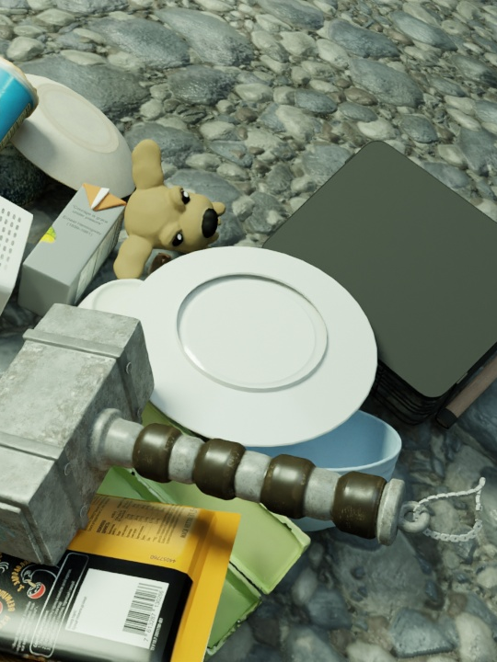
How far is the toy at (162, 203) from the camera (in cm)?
81.7
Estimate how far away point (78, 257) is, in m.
0.780
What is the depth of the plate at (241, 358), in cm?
68.9
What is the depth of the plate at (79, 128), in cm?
90.2
